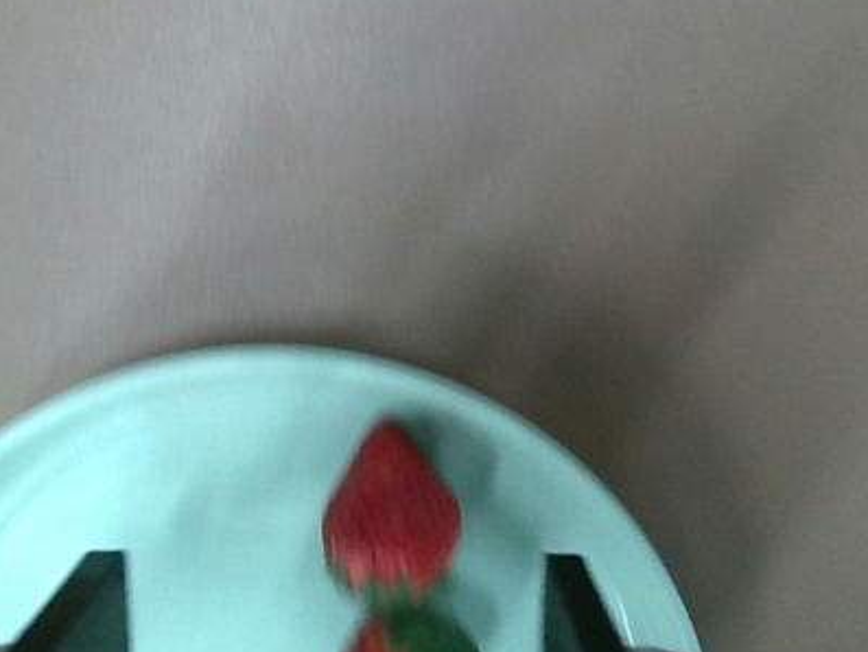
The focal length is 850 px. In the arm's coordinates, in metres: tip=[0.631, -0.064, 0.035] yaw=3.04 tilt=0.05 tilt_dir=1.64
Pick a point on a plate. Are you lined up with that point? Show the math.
Plate: at (14, 497)
Spot straight below the gripper: (339, 552)
Gap right in the image: about -0.074 m
Gap up in the image: about 0.007 m
Image right, in the arm's axes = (cos(yaw), sin(yaw)) = (cos(3.04), sin(3.04)) = (-0.995, 0.101)
Image up, in the arm's axes = (-sin(yaw), cos(yaw)) = (-0.101, -0.995)
Move = gap right * image right + gap up * image up = -0.074 * (-0.995, 0.101) + 0.007 * (-0.101, -0.995) = (0.073, -0.014) m
Target = tip + move = (0.631, -0.064) + (0.073, -0.014) = (0.704, -0.078) m
Length of the move = sqrt(0.073^2 + (-0.014)^2) = 0.074 m
Lined up (within 0.02 m)? 0.074 >= 0.02, so no
